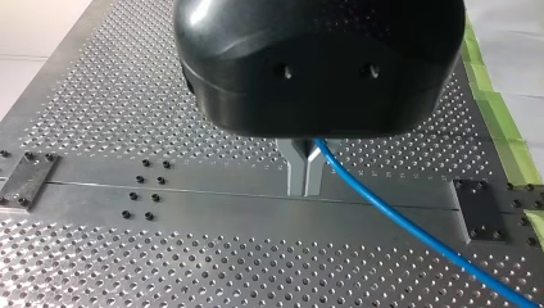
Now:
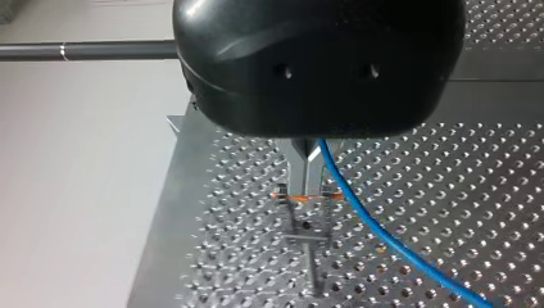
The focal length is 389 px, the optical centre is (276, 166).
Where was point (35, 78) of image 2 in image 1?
out of view
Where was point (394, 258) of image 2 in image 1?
out of view
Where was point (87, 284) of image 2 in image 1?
out of view
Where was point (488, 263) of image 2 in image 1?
out of view
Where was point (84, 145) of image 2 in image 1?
out of view
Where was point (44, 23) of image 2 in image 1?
out of view
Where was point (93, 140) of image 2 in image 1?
out of view
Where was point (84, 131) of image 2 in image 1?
out of view
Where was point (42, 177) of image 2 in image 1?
out of view
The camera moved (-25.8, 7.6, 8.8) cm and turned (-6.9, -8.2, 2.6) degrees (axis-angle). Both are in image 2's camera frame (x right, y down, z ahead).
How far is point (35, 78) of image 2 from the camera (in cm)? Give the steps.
In image 1: out of view, so can't triangulate
Depth by eye ≈ 163.1 cm
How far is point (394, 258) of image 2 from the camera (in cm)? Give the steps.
In image 1: out of view, so can't triangulate
Depth by eye ≈ 36.1 cm
